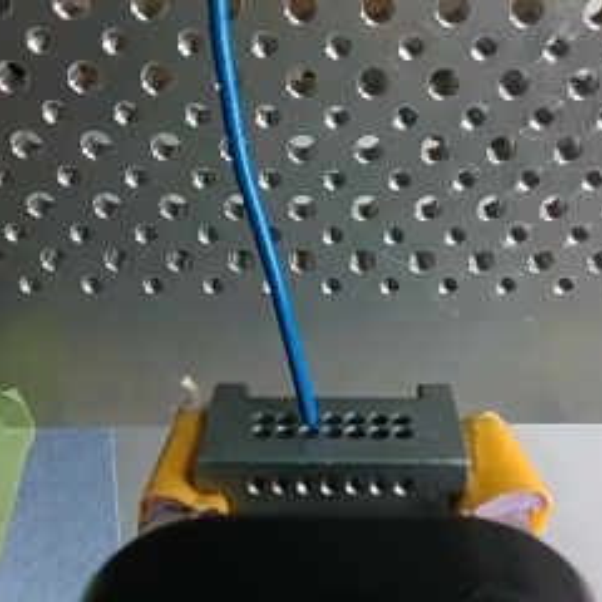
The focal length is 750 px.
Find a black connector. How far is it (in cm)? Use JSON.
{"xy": [329, 450], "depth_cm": 11.8}
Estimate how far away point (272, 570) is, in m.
0.09
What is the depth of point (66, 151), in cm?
22.3
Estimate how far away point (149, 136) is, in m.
0.22
